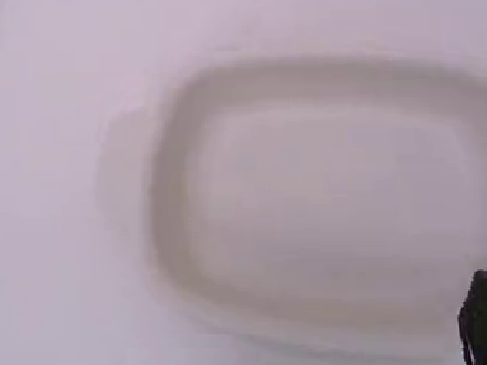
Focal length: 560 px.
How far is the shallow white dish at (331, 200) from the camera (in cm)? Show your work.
Physical size: about 14.4 cm
Opposite edges: (346, 59), (346, 350)
Size in the image = 350 - 59 = 291 px
Depth = focal length * physical size / size in the image = 560 * 14.4 / 291 = 27.7 cm
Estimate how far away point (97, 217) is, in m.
0.322
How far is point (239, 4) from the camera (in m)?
0.362
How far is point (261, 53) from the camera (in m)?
0.304
